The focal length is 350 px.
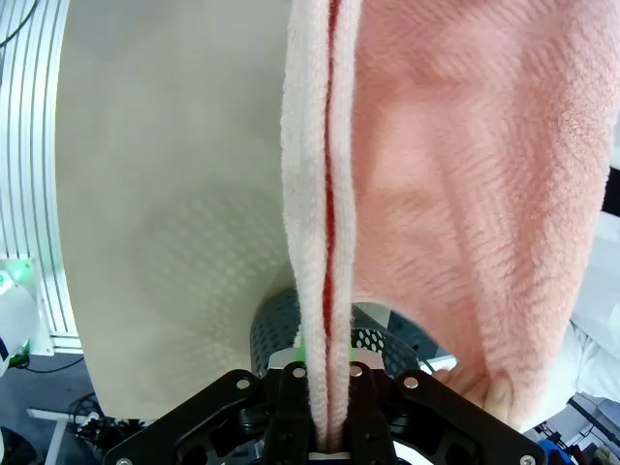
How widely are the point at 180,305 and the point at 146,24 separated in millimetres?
447

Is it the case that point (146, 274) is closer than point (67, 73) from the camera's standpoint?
No

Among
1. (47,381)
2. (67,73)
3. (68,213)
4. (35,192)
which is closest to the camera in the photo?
(67,73)

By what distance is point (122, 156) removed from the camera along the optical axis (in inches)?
17.85

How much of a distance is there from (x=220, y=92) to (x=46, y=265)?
51.1 cm

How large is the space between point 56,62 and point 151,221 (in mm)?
385

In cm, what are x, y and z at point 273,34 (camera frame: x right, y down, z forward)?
(-5.7, -30.2, 46.0)

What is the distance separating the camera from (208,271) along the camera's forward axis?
54.6 centimetres

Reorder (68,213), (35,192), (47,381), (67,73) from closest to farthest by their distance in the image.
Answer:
(67,73) < (68,213) < (35,192) < (47,381)

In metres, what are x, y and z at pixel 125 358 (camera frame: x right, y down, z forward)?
(-0.338, 0.221, 0.549)

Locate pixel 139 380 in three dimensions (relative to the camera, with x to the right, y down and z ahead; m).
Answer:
(-0.324, 0.270, 0.570)

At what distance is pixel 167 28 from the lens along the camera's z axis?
0.413 meters

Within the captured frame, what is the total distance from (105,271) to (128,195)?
0.134 m

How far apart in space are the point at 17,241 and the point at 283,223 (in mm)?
565

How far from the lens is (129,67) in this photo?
0.415m

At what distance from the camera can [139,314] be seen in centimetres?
53.3

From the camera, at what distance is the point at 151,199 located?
486mm

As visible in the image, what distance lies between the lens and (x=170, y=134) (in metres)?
0.466

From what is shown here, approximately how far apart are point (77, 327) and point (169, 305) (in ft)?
0.604

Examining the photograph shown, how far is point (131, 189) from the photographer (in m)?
0.472

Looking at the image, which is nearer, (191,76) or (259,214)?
(191,76)

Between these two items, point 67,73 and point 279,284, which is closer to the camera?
point 67,73

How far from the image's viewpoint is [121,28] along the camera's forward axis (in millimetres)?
391
